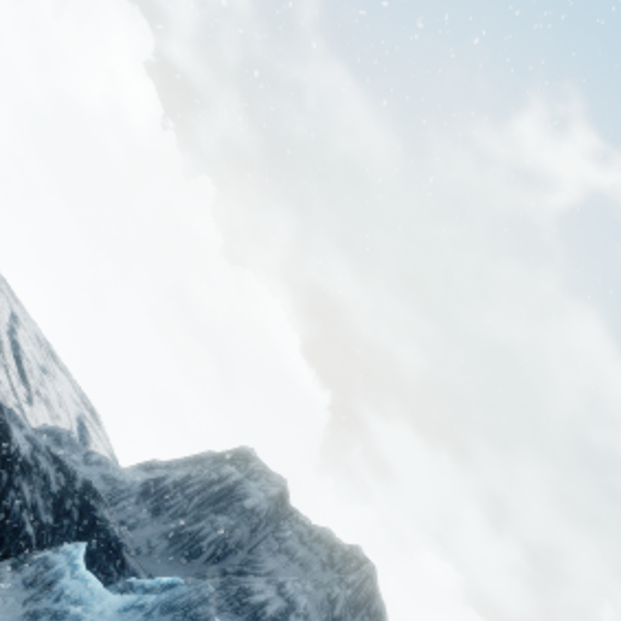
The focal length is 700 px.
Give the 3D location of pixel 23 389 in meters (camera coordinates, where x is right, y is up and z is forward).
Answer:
(-19.05, -5.21, 46.36)

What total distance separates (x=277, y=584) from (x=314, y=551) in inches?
287

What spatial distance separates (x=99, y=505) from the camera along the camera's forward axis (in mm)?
27951

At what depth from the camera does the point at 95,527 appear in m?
26.6

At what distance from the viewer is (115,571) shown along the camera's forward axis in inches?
1030

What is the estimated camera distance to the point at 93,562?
83.5 ft

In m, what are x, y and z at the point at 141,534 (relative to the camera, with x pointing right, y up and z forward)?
(-8.26, -10.88, 34.32)

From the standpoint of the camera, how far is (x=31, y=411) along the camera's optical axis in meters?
45.7

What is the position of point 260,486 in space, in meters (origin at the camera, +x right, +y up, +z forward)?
(-2.86, -9.77, 39.31)

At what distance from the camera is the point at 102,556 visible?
84.9ft

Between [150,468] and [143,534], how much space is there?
27.4 ft

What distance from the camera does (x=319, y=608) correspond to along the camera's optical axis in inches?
1404

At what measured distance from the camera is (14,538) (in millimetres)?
20659

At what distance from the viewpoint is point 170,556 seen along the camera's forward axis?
33.9 meters
